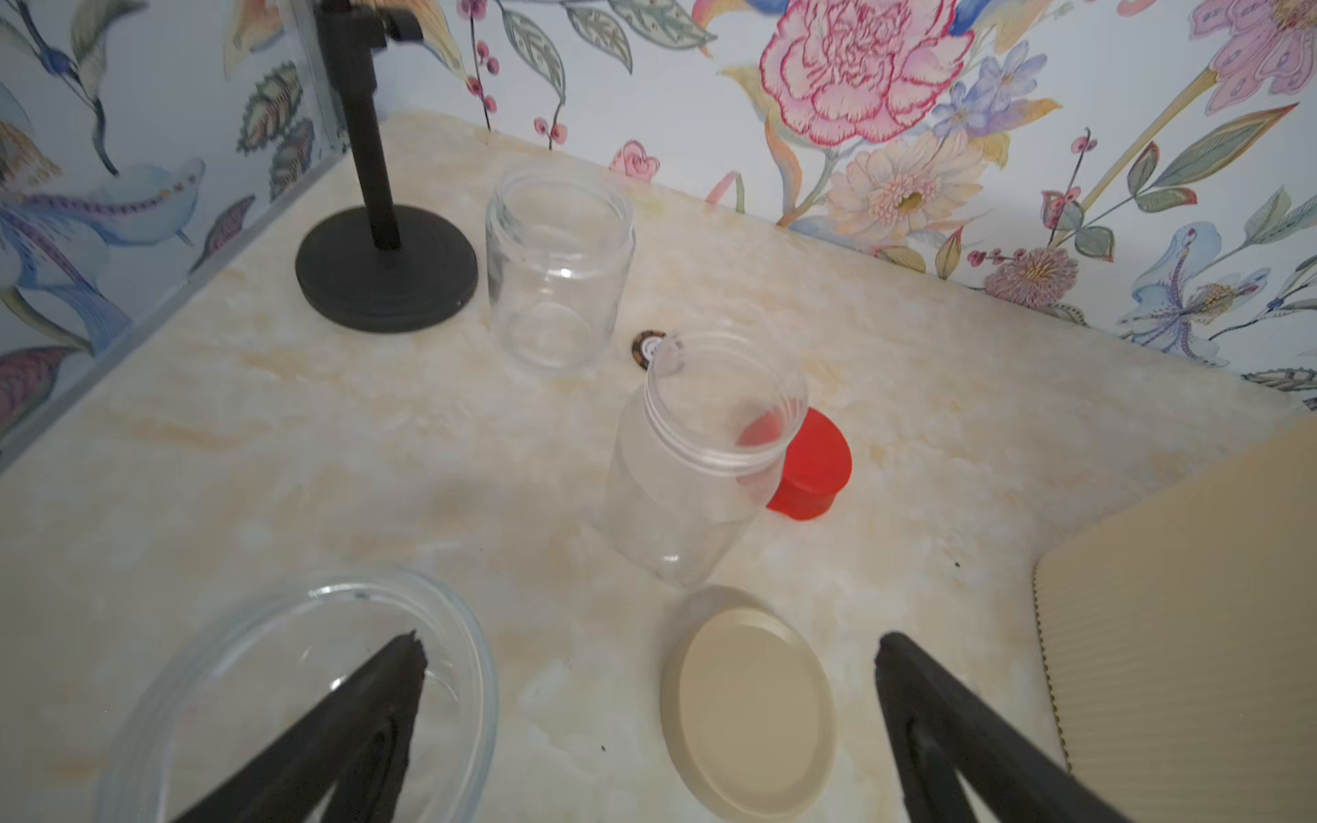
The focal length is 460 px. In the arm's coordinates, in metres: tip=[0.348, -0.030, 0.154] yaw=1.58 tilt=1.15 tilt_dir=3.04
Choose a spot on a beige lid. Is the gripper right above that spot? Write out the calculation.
Beige lid: pixel (749, 704)
Going straight down, the gripper lands at: (569, 731)
Gap right in the picture: about 0.079 m
Gap up in the picture: about 0.009 m
Picture right, in the arm's axes = (cos(yaw), sin(yaw)) = (cos(1.58), sin(1.58)) = (-0.009, 1.000)
Picture up, in the arm's axes = (-sin(yaw), cos(yaw)) = (-1.000, -0.009)
Move = gap right * picture right + gap up * picture up = 0.079 * (-0.009, 1.000) + 0.009 * (-1.000, -0.009) = (-0.010, 0.079) m
New position = tip + move = (0.348, -0.030) + (-0.010, 0.079) = (0.338, 0.049) m
Distance to move = sqrt((-0.010)^2 + 0.079^2) = 0.080 m
Lined up (within 0.02 m)? 0.080 >= 0.02, so no
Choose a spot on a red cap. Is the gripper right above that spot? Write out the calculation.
Red cap: pixel (811, 464)
Going straight down, the gripper lands at: (569, 731)
Gap right in the picture: about 0.133 m
Gap up in the picture: about 0.131 m
Picture right, in the arm's axes = (cos(yaw), sin(yaw)) = (cos(1.58), sin(1.58)) = (-0.009, 1.000)
Picture up, in the arm's axes = (-sin(yaw), cos(yaw)) = (-1.000, -0.009)
Move = gap right * picture right + gap up * picture up = 0.133 * (-0.009, 1.000) + 0.131 * (-1.000, -0.009) = (-0.132, 0.132) m
New position = tip + move = (0.348, -0.030) + (-0.132, 0.132) = (0.216, 0.102) m
Distance to move = sqrt((-0.132)^2 + 0.132^2) = 0.187 m
Lined up (within 0.02 m)? 0.187 >= 0.02, so no
